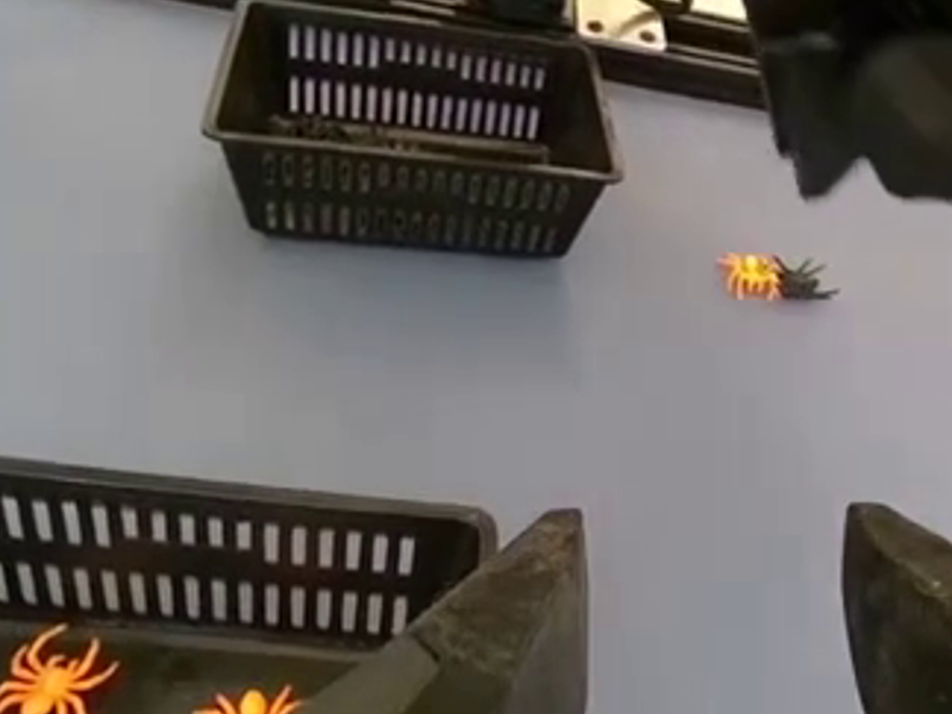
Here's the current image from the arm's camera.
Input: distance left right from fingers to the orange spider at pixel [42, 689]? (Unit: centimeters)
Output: 15.5 cm left
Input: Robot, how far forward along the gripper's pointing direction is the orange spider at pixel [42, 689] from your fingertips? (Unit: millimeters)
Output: 102 mm
